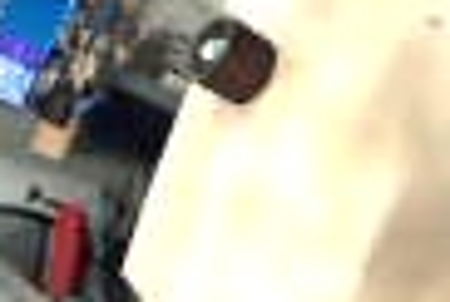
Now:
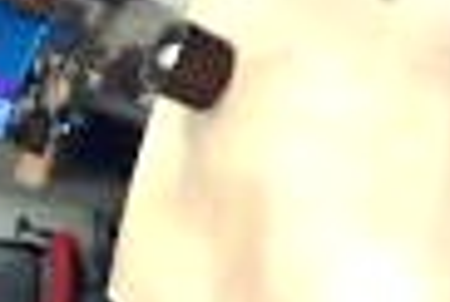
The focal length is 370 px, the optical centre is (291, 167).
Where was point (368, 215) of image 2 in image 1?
[392, 224]
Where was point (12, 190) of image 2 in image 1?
[29, 159]
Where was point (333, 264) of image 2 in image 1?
[355, 266]
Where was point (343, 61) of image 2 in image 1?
[381, 76]
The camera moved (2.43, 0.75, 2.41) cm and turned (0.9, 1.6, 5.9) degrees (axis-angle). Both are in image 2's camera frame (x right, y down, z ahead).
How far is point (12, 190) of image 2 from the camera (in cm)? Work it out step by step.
Same point in image 1: (29, 159)
Lens distortion: too large to triangulate
Depth ≈ 206.5 cm
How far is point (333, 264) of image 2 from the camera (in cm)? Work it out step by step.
Same point in image 1: (355, 266)
Lens distortion: small
Without the rotation = (355, 266) rotated by (-0.9, -1.6, -5.9) degrees = (355, 265)
Shift in x = 355 − 333 = 22 px
Pixels from centre = 355 − 291 = 64 px
Depth = (focal length × move right − pixels from centre × move ahead) / shift = (370 × 2.43 − 64 × 2.41) / 22 = (899.1 − 154.24) / 22 = 744.86 / 22 = 33.9 cm
